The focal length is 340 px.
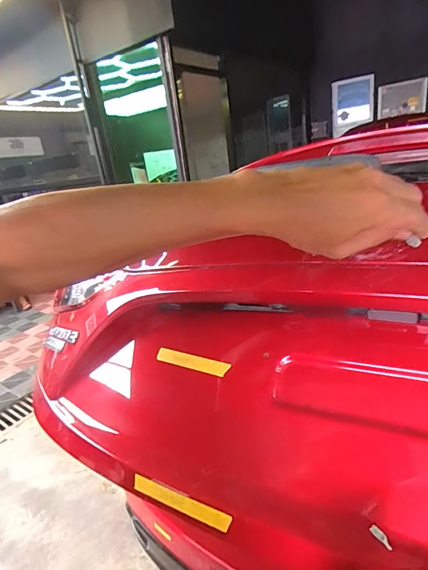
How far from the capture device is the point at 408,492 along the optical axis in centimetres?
31.9

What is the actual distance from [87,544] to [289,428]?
155.2 centimetres

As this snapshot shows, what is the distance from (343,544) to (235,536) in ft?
0.354

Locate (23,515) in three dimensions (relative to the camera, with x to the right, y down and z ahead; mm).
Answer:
(-919, 1111, 1628)

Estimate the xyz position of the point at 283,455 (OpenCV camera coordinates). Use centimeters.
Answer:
(7.7, 19.0, 37.5)

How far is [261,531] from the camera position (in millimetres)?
343

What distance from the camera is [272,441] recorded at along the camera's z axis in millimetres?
386

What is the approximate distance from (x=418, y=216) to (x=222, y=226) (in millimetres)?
155

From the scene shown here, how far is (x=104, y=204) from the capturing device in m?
0.252

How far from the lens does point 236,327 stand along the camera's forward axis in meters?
0.484

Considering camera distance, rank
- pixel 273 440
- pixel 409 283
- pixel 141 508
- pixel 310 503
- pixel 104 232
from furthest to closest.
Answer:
pixel 141 508 → pixel 273 440 → pixel 310 503 → pixel 409 283 → pixel 104 232

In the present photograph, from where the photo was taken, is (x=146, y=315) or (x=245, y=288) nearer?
(x=245, y=288)

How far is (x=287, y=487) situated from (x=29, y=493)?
194.1 cm

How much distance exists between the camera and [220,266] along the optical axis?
1.339 ft

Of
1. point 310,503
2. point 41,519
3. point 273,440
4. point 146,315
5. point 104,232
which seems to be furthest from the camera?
point 41,519

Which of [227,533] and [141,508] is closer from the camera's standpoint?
[227,533]

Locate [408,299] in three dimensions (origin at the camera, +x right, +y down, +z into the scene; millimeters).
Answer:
(175, 13, 303)

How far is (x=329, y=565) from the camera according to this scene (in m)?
0.315

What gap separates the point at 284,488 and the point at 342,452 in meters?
0.073

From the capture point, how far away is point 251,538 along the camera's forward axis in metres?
0.348

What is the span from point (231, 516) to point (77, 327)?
387 millimetres

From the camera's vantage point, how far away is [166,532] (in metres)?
0.859

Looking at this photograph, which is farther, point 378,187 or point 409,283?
point 409,283
